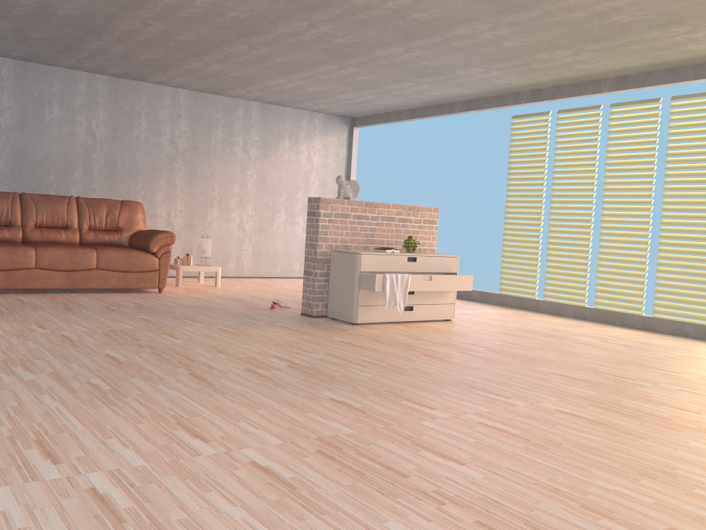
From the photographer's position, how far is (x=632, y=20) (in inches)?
201

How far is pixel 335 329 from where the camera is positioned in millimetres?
5404

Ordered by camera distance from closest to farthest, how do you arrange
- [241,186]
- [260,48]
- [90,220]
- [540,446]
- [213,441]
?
[213,441], [540,446], [260,48], [90,220], [241,186]

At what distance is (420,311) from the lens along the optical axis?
6125mm

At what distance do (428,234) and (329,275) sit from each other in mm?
1247

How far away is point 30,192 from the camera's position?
312 inches

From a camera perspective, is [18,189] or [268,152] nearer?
[18,189]

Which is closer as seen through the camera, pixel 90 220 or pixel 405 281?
pixel 405 281

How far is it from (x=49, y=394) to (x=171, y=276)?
610cm

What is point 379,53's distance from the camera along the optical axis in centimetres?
647

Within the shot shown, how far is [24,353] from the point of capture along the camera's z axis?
3.81 meters

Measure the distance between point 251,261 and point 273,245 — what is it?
1.34 ft

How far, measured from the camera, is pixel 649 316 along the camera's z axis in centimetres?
657

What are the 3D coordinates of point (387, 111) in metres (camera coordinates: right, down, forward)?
(0.49, -2.17, 9.65)

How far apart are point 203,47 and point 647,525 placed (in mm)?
5929

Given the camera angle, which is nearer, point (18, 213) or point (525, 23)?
point (525, 23)

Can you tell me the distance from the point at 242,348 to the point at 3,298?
2901 millimetres

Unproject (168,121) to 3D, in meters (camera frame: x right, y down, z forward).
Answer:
(-2.39, -1.85, 8.82)

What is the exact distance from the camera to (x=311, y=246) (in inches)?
238

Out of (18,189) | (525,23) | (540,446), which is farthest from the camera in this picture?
(18,189)

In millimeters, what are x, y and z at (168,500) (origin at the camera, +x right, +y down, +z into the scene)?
(-532, 679, 1974)

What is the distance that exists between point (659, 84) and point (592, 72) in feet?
2.06

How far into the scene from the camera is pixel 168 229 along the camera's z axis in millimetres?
8943
